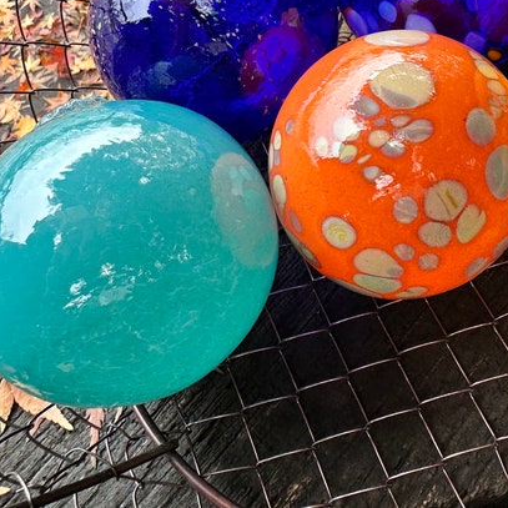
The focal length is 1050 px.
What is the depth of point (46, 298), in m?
0.427
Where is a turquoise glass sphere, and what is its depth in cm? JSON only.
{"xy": [116, 252], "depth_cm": 43.2}
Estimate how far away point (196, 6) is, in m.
0.505
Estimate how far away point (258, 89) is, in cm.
52.9
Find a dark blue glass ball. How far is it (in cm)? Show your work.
Location: (211, 15)
Edge pixels: (91, 5), (338, 25)
Apparent size = sqrt((338 - 91)**2 + (25 - 5)**2) = 248 px
Real size ~ 12.2 cm
Distance from the camera = focal length * real size / apparent size = 1050 * 12.2 / 248 = 51.7 cm
